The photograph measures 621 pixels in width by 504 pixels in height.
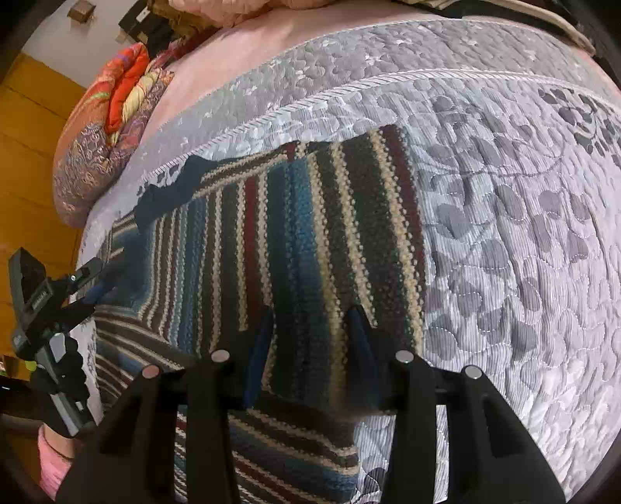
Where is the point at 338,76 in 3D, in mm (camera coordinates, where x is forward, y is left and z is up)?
(200, -29, 190)

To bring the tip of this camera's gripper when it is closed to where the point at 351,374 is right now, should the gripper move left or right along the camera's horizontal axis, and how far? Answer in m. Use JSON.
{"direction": "right", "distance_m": 0.021}

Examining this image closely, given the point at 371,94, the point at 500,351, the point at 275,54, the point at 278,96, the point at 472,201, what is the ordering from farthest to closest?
the point at 275,54, the point at 278,96, the point at 371,94, the point at 472,201, the point at 500,351

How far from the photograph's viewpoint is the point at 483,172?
123 mm

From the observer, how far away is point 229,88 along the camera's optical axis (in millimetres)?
305

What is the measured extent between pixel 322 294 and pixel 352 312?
0.026 meters

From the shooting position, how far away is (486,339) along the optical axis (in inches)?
4.07

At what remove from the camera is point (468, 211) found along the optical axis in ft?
0.407

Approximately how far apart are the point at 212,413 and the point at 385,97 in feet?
0.777

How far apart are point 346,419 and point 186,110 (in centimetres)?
52.8

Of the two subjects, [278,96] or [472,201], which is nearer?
[472,201]

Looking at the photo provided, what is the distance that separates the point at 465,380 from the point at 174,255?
0.820ft

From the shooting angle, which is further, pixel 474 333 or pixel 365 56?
pixel 365 56

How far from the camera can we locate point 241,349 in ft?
0.275

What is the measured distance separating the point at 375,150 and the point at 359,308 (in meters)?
0.098

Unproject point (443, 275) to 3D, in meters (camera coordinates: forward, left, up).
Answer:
(0.124, -0.077, -0.012)

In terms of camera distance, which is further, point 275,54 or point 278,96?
point 275,54

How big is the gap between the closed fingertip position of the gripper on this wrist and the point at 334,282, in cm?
2.4

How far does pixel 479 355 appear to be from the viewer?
4.04 inches

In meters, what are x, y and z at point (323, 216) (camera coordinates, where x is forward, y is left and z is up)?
(0.144, -0.007, 0.023)

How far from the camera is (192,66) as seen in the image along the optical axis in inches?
19.50

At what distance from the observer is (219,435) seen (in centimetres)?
4.4

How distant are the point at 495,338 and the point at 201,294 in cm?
21.7

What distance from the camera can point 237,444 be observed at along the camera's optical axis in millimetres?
142

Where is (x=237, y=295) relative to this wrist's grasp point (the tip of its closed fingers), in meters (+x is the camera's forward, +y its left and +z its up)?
(0.036, 0.055, 0.007)

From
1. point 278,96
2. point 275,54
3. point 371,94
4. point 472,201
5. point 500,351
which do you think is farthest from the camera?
point 275,54

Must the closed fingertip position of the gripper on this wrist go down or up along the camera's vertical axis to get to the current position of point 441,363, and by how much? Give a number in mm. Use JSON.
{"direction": "down", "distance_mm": 27}
